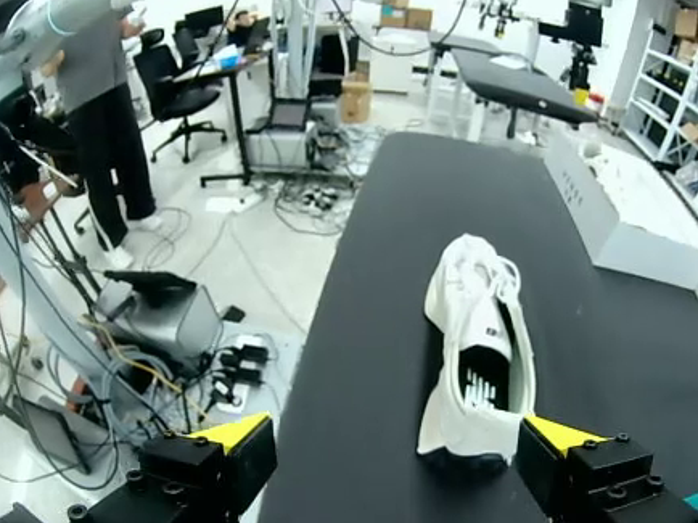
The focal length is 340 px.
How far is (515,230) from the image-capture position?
1.703 feet

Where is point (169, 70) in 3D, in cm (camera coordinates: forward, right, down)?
(217.5, -150.2, -157.7)

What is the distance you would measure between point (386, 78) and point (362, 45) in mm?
1002

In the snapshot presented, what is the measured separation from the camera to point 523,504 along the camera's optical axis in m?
0.227

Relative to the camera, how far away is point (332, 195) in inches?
74.38

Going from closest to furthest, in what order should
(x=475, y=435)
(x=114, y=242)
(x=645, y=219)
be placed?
(x=475, y=435) → (x=645, y=219) → (x=114, y=242)

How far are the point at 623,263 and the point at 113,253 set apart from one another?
216.2 centimetres

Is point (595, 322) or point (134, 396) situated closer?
point (595, 322)

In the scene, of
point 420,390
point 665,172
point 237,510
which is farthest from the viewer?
point 665,172

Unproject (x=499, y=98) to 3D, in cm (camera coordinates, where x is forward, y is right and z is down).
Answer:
(135.7, 66.5, -78.5)

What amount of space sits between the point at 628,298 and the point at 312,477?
524mm

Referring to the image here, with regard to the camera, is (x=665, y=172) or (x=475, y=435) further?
(x=665, y=172)

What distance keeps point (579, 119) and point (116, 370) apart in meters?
2.131

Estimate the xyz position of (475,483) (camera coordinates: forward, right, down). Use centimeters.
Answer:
(25.1, 11.2, 20.5)

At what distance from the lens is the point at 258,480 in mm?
93

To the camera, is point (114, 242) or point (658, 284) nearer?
point (658, 284)

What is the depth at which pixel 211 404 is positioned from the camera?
94.2 centimetres

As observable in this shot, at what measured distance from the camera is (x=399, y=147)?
28.85 inches

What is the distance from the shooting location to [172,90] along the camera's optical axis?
2.214 m

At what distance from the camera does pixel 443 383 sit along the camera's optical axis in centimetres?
26.1

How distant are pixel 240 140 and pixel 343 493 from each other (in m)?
1.963

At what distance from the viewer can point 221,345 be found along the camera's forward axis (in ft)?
3.584

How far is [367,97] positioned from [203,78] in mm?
1549
